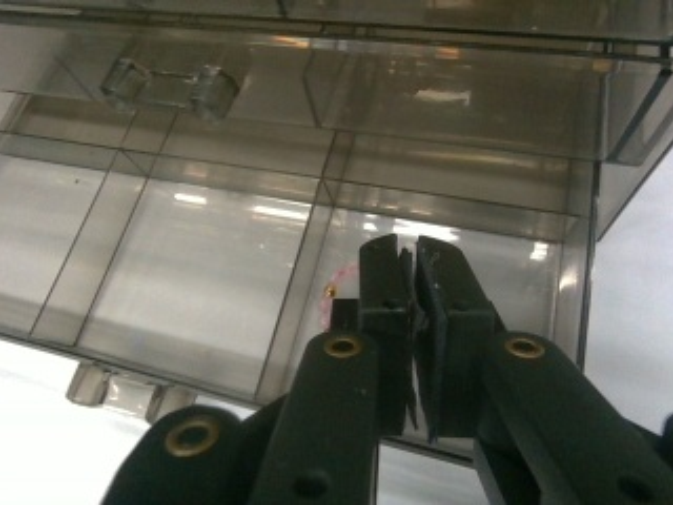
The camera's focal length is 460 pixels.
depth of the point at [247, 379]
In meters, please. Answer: 0.138 m.
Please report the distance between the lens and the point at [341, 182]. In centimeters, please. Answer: 15.7 cm.
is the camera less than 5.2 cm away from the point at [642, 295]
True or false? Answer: False.
